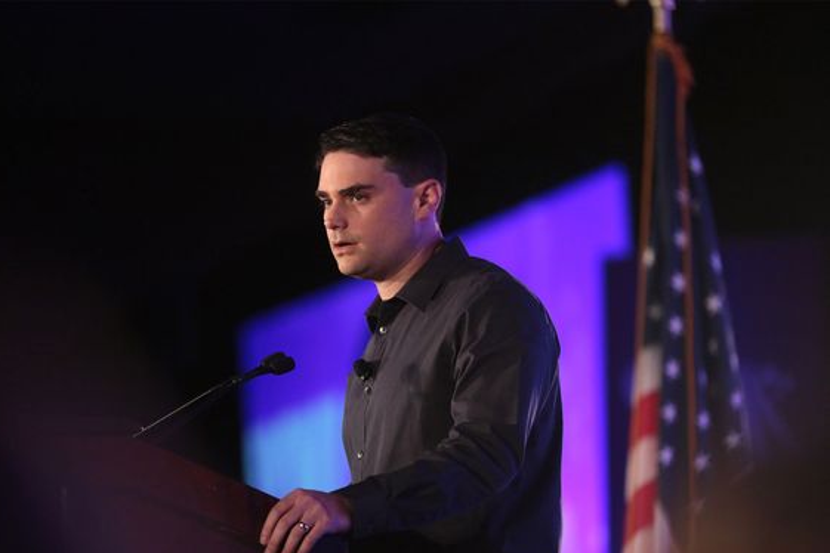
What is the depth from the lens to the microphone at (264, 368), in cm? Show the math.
Edge pixels: (133, 434), (295, 361)
Actual span parallel to the image plane ≈ 24.2 cm
Span in pixels = sqrt((295 - 133)^2 + (434 - 361)^2) = 178 px
Focal length ≈ 4670 px
Depth = focal length * actual span / span in pixels = 4670 * 24.2 / 178 = 634.9 cm
